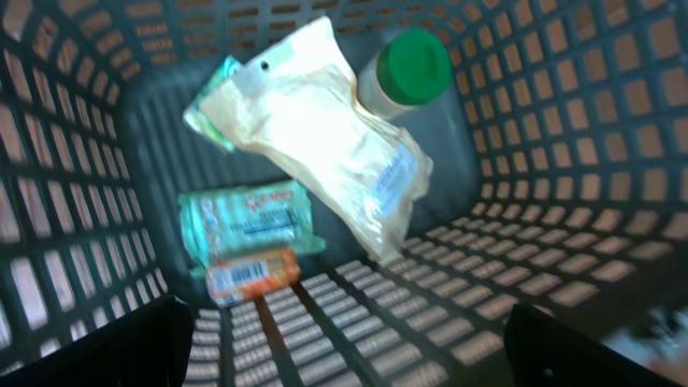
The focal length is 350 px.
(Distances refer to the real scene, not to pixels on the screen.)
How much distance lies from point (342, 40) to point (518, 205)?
25.6cm

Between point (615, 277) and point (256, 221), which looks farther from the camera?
point (256, 221)

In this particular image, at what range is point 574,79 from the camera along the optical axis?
0.993ft

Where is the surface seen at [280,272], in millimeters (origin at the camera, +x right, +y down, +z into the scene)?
(-56, 67, 299)

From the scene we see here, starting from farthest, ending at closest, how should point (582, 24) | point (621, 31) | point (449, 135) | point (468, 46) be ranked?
point (449, 135) → point (468, 46) → point (582, 24) → point (621, 31)

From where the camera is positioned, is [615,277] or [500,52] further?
[500,52]

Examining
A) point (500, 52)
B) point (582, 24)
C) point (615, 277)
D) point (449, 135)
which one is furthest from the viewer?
point (449, 135)

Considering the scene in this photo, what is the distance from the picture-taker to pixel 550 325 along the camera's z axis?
0.254ft

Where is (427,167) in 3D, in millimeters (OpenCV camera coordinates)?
(95, -32, 407)

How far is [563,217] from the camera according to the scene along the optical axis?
12.44 inches

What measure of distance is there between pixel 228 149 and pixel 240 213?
0.059 meters

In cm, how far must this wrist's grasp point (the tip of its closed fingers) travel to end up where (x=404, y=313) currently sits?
15.5

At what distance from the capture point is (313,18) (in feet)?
1.050

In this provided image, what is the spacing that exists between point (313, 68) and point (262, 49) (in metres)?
0.052

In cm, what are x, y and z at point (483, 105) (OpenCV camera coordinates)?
(15.7, -10.1, 39.6)

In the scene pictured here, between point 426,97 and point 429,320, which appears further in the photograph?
point 426,97

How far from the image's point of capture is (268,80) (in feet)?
1.078

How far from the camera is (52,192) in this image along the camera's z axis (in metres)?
0.182

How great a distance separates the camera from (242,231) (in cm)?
32.3

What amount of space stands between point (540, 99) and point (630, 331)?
23.4 centimetres

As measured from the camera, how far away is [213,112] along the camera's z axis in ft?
1.001

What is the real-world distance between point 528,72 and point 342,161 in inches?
7.93

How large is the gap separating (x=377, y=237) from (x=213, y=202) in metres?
0.158

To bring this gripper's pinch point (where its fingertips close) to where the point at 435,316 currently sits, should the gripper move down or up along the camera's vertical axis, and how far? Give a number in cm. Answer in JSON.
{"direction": "down", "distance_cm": 4.5}

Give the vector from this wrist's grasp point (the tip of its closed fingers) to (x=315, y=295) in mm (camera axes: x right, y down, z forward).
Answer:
(-25, 55, 212)

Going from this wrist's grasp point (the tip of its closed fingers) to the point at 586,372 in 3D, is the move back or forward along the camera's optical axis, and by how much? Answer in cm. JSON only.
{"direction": "back", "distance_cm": 3.0}

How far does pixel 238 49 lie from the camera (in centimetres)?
32.8
